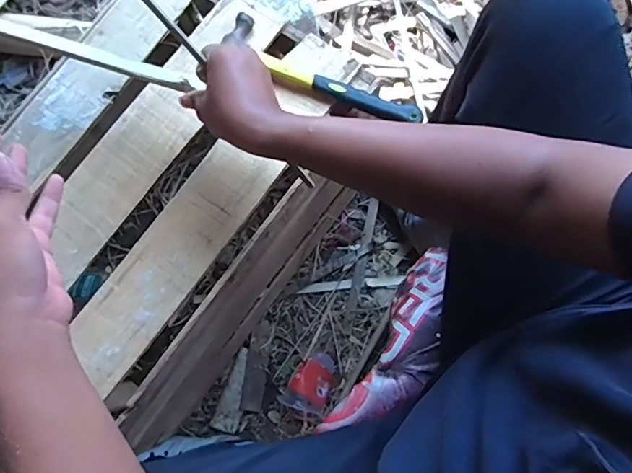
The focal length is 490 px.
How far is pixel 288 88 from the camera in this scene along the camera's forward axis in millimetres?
608

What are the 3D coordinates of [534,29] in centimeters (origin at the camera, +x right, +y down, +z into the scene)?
(21.1, -20.0, 47.1)

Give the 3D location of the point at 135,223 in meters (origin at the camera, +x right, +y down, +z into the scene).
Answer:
(-0.345, -0.025, 0.932)

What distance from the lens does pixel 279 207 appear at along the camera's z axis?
1.934ft

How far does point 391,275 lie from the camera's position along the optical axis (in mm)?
916

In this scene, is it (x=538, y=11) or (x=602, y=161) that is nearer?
(x=602, y=161)

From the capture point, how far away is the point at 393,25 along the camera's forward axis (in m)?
1.014

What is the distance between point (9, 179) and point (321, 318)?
25.30 inches

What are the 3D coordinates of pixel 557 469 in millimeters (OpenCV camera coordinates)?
(134, 129, 270)

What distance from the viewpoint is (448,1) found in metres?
1.025

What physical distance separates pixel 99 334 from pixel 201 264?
14.2 cm

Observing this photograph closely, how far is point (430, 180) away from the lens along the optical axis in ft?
1.348

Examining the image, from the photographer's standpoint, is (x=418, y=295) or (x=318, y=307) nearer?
(x=418, y=295)

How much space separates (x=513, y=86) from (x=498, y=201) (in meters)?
0.177

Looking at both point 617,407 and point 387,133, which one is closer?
point 617,407

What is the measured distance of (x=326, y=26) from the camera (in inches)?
39.38

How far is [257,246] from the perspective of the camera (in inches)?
23.58

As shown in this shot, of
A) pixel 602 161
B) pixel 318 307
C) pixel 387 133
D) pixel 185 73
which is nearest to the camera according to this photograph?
pixel 602 161

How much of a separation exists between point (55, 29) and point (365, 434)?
89.9cm

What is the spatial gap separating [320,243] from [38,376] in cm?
65.3

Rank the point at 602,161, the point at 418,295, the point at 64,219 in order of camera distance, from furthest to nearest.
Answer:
1. the point at 418,295
2. the point at 64,219
3. the point at 602,161

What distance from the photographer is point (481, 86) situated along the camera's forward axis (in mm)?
505

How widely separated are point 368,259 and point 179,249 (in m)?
0.422
